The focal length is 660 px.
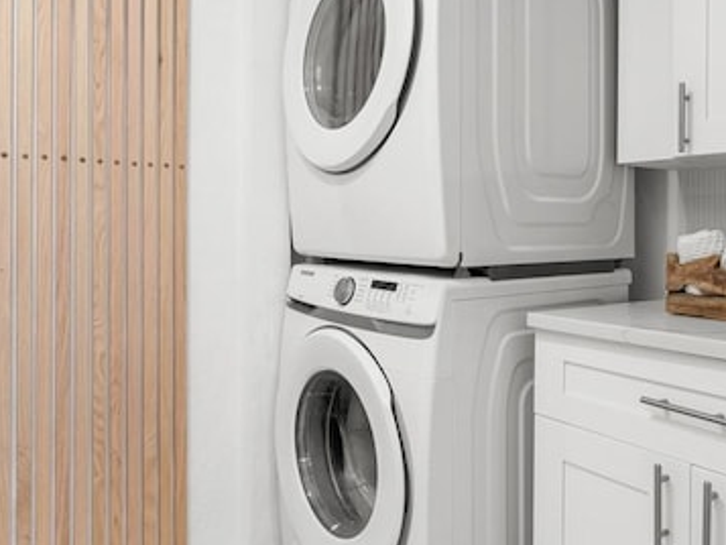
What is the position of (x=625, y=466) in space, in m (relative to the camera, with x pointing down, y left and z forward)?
(0.37, -0.51, 1.27)

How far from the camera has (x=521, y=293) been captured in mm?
1533

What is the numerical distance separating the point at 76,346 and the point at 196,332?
0.33m

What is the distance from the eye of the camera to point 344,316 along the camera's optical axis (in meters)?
1.70

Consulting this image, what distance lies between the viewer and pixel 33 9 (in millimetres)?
1646

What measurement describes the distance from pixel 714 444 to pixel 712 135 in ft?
2.21

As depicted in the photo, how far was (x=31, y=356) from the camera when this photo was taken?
1.69 m

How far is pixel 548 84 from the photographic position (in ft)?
5.17

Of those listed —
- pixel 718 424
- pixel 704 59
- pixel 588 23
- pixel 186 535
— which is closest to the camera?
pixel 718 424

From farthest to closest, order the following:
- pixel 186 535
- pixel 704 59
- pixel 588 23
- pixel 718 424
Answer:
pixel 186 535, pixel 588 23, pixel 704 59, pixel 718 424

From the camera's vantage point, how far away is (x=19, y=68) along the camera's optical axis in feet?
5.37

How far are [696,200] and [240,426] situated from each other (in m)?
1.48

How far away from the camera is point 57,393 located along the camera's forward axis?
173cm

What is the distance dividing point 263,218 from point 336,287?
432mm

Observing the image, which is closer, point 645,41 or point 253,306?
point 645,41

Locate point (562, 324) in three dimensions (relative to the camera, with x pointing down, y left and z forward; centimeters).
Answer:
(11, -42, 138)

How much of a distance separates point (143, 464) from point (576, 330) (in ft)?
4.09

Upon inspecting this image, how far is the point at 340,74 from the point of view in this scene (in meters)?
1.75

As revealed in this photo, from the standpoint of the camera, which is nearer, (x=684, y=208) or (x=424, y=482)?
(x=424, y=482)

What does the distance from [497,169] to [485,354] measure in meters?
0.42

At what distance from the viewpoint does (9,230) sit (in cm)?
165

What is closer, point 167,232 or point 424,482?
point 424,482

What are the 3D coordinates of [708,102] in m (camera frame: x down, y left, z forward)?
(-0.37, -0.76, 1.40)
